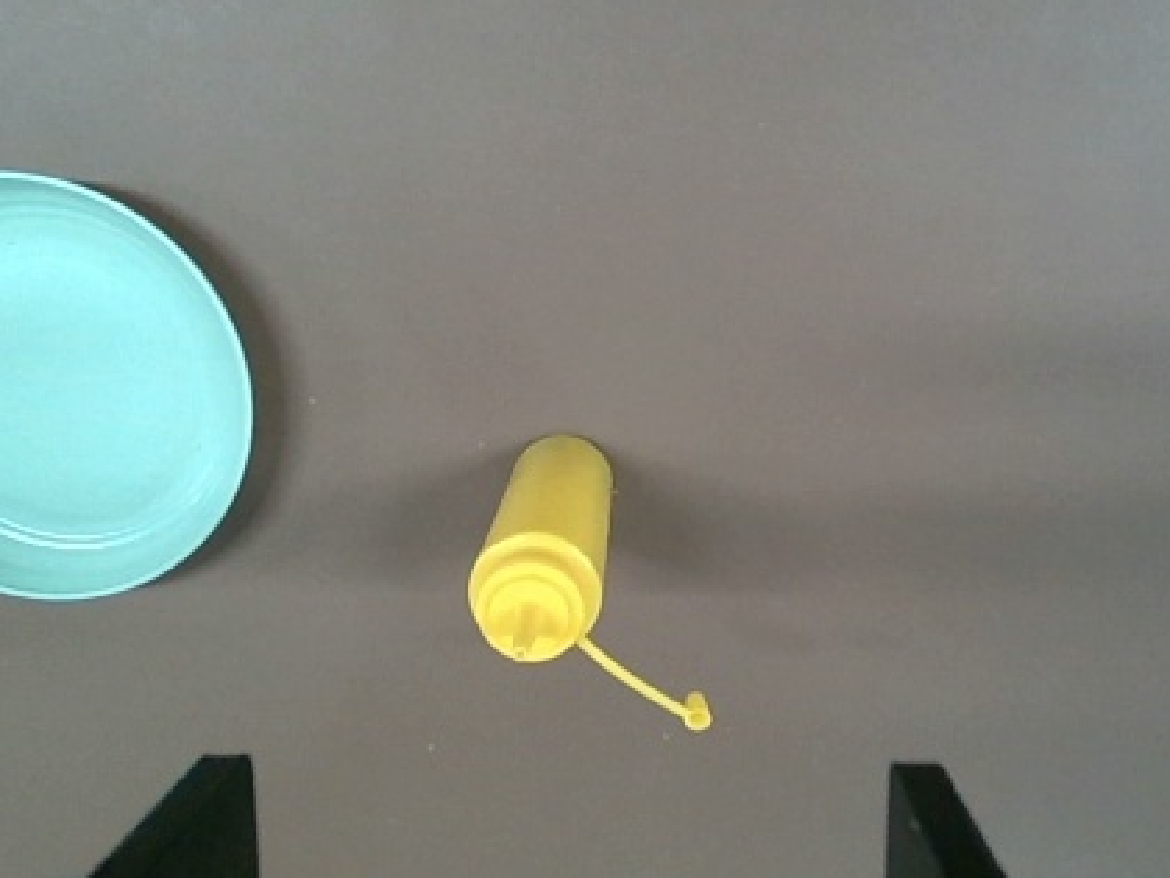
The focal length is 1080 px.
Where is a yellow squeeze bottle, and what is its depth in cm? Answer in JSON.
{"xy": [539, 572], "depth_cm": 36.7}
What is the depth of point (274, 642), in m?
0.540
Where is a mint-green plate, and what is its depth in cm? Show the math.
Location: (29, 377)
Edge pixels: (29, 176), (29, 595)
Span in the image = 595 - 176 = 419 px
True span ~ 19.7 cm
Distance = focal length * true span / span in the image = 1080 * 19.7 / 419 = 50.8 cm
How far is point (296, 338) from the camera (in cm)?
50.2
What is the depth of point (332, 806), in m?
0.564
